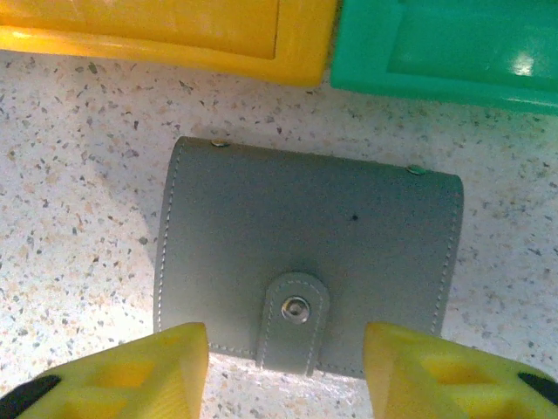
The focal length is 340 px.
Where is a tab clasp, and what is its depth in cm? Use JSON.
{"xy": [296, 319], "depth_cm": 11.8}
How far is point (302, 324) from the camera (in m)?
0.118
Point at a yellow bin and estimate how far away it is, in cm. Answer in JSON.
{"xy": [157, 26], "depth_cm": 10.0}
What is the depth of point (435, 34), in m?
0.089
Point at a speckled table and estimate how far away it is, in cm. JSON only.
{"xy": [78, 175], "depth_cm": 14.4}
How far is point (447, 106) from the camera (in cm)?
13.2
